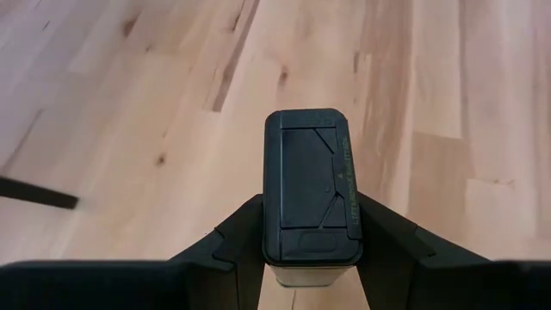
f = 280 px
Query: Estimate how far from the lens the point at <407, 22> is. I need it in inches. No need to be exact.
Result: 12 in
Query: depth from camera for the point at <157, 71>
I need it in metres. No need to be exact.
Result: 0.29 m
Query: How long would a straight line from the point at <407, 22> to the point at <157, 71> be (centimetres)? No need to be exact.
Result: 27 cm
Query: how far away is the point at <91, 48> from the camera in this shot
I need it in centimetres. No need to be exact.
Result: 30 cm
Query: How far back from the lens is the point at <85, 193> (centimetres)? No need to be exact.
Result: 24 cm
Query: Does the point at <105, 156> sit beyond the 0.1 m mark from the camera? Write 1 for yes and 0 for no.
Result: 1
